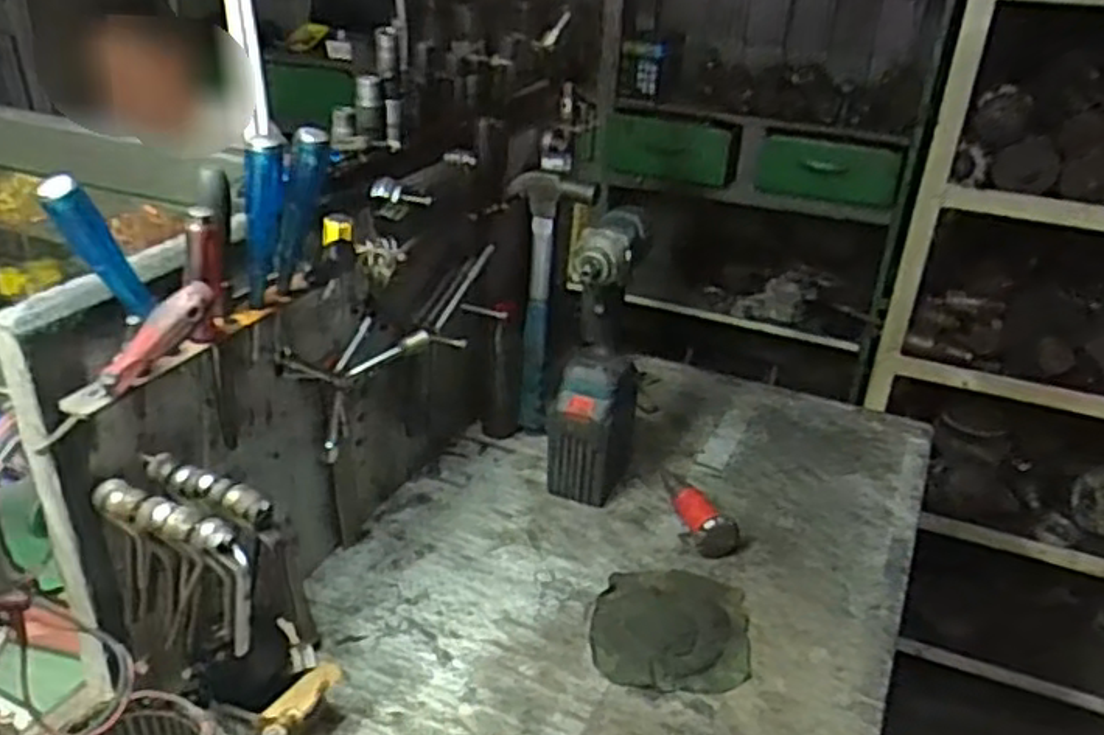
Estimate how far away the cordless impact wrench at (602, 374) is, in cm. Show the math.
Edge pixels: (613, 210), (581, 504)
Physical size parallel to the image plane: about 34.7 cm
Size in pixels = sqrt((613 - 581)^2 + (504 - 210)^2) = 296 px
Focal length: about 900 px
Distance = focal length * physical size / size in pixels = 900 * 34.7 / 296 = 105.5 cm
